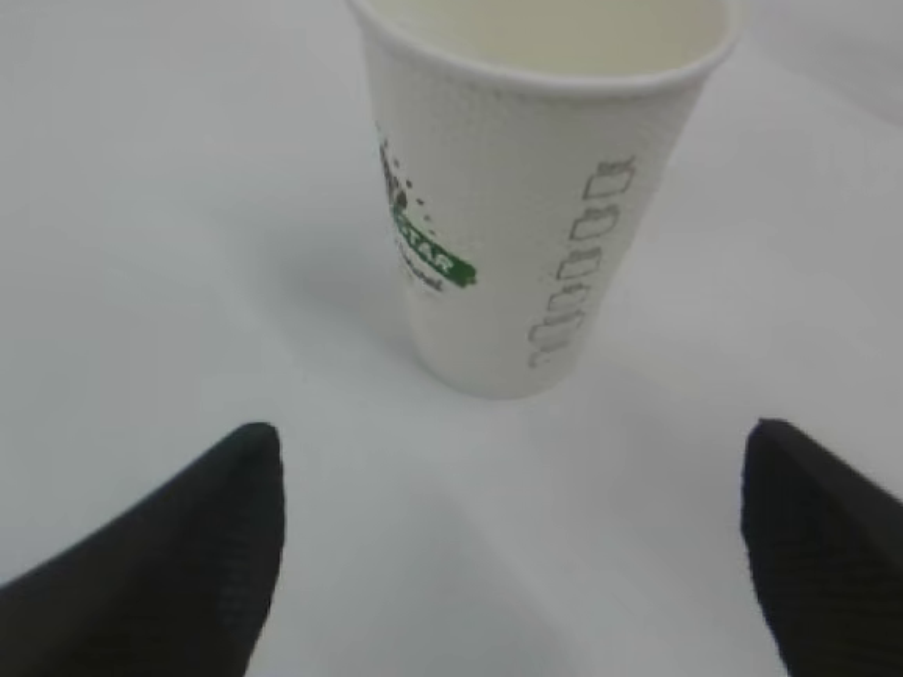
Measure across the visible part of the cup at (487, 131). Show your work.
Actual size: about 7.3 cm
Edge pixels: (365, 70), (643, 209)
Size in pixels = sqrt((643 - 365)^2 + (209 - 70)^2) = 311 px
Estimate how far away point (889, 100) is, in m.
0.40
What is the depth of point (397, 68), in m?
0.16
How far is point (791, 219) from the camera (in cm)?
31.5
